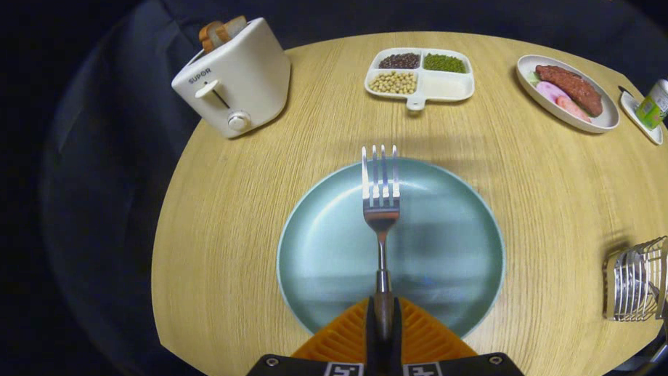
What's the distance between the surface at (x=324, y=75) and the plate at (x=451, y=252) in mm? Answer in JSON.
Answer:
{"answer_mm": 403}
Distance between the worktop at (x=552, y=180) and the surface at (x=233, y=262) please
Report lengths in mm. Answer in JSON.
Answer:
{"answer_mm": 410}
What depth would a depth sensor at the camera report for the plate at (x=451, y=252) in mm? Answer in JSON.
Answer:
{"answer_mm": 190}
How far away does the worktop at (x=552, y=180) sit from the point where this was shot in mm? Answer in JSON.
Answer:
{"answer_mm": 186}
